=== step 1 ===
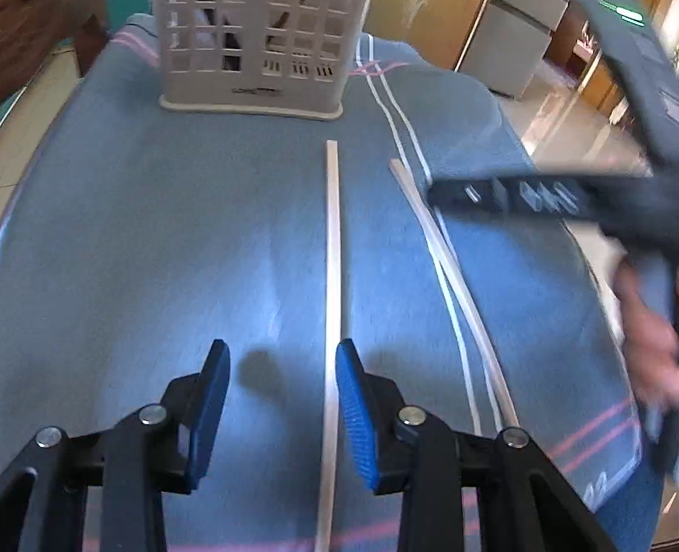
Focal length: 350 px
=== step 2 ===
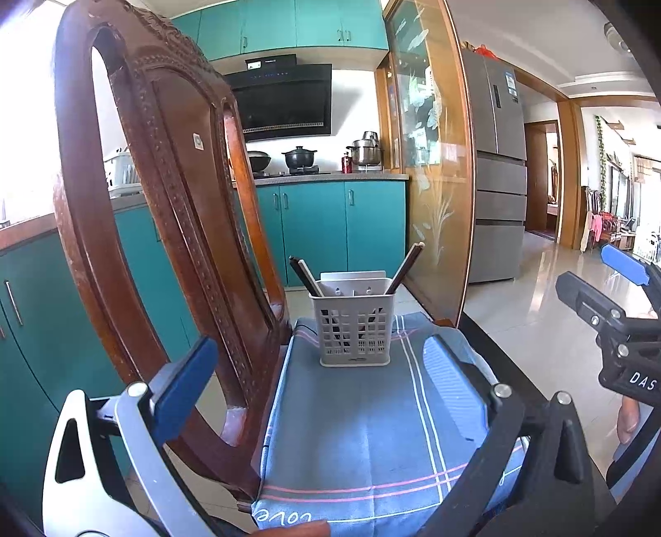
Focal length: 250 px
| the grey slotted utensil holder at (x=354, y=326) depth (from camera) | 43 cm. |
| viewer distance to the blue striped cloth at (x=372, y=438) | 30 cm. |
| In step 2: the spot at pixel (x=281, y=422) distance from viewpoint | 32 cm. |
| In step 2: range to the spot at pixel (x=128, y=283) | 14 cm. |
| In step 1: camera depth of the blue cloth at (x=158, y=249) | 15 cm. |
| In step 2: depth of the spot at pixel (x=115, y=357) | 12 cm. |
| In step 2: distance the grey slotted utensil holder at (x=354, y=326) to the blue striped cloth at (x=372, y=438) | 19 cm. |
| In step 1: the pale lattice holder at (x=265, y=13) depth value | 16 cm. |
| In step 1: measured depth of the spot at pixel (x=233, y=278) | 15 cm. |
